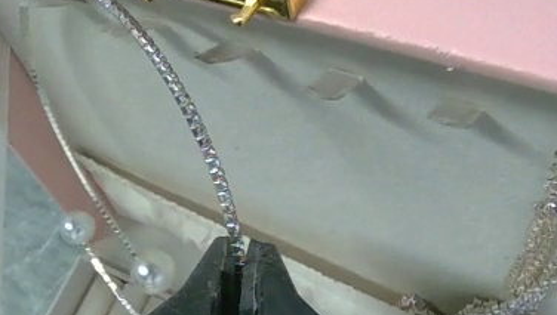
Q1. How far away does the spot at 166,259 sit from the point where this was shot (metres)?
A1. 0.263

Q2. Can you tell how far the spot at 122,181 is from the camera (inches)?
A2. 9.5

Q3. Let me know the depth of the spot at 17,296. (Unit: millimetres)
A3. 373

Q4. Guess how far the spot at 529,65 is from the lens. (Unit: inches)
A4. 3.4

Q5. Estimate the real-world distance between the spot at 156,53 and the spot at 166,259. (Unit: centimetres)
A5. 13.0

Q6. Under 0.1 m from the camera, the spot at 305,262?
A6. no

